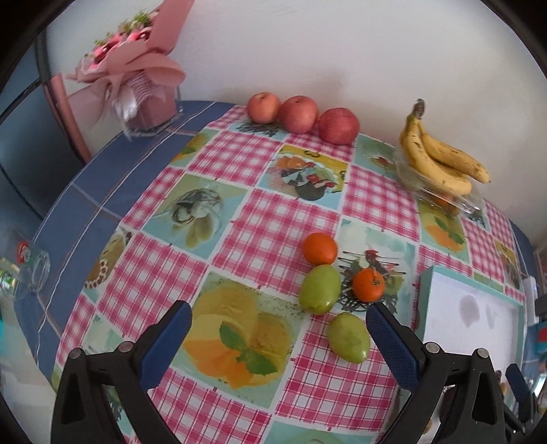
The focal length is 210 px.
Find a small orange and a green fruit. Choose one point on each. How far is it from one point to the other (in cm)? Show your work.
Small orange: pixel (320, 248), depth: about 21.2 cm
Green fruit: pixel (320, 290), depth: about 18.6 cm
Gap across the image: about 3.7 cm
Depth gap = 21.2 - 18.6 = 2.6 cm
Straight-line distance = sqrt(gap across the image^2 + depth gap^2) = sqrt(3.7^2 + 2.6^2) = 4.5 cm
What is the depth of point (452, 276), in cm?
20.3
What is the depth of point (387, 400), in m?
0.155
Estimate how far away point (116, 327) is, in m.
0.180
